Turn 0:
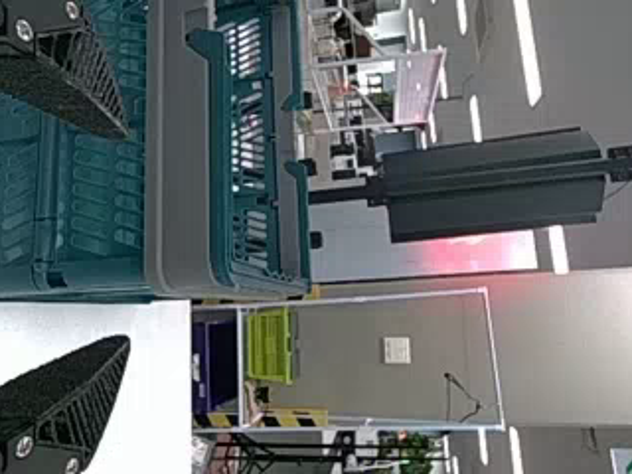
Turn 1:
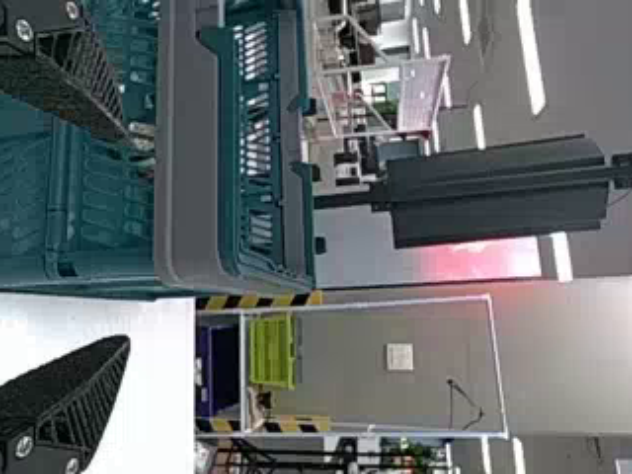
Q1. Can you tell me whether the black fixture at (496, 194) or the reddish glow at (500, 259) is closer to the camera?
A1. The black fixture.

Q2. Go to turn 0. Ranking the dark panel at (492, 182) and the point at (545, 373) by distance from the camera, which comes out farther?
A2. The point at (545, 373).

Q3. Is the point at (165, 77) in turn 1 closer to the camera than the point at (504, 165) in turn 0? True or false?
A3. True.

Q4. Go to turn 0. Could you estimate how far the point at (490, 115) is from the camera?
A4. 5.10 meters.

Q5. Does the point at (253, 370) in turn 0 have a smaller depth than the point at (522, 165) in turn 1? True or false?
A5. False.

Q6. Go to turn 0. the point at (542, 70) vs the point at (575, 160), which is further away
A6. The point at (542, 70).

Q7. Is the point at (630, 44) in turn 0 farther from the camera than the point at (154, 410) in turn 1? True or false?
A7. True.

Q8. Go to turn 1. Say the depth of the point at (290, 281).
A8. 0.40 meters.

